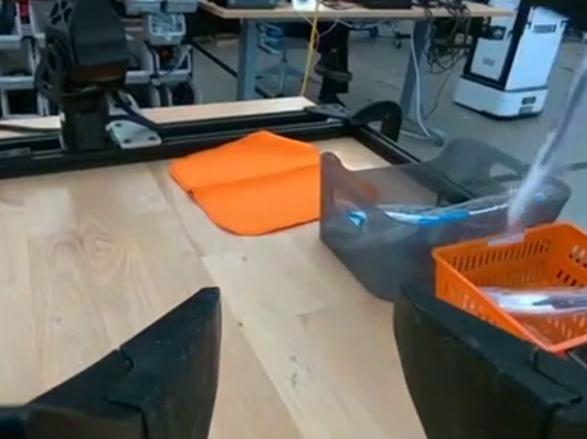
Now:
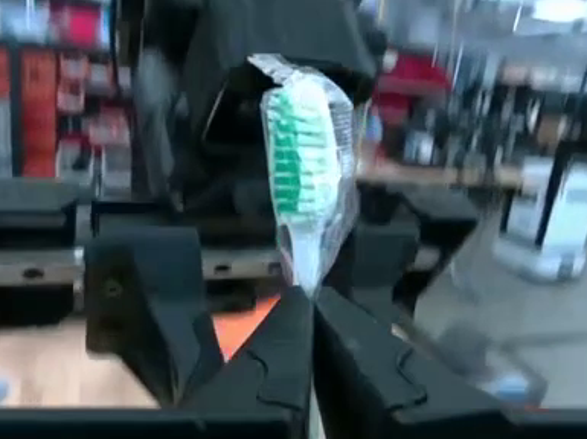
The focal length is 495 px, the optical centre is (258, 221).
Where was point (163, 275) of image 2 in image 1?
moved
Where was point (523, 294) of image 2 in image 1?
[485, 133]
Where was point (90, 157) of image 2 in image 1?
[16, 16]
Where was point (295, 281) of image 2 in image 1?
moved
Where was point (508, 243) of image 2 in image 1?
[472, 82]
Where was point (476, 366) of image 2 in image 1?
[477, 183]
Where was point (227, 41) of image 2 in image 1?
moved
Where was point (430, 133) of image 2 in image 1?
out of view
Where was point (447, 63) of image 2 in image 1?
out of view
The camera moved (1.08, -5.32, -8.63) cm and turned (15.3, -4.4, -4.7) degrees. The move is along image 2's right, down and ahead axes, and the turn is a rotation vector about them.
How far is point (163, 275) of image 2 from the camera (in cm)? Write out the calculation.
Same point in image 1: it moved, so can't triangulate
Estimated depth ≈ 14.6 cm
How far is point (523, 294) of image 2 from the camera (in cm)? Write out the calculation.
Same point in image 1: (485, 133)
Lens distortion: small
Without the rotation = (485, 133) rotated by (-15.3, 4.4, 4.7) degrees = (532, 286)
Disparity in x = 532 - 523 = 9 px, too small to triangulate
Estimated depth ≈ 318.6 cm
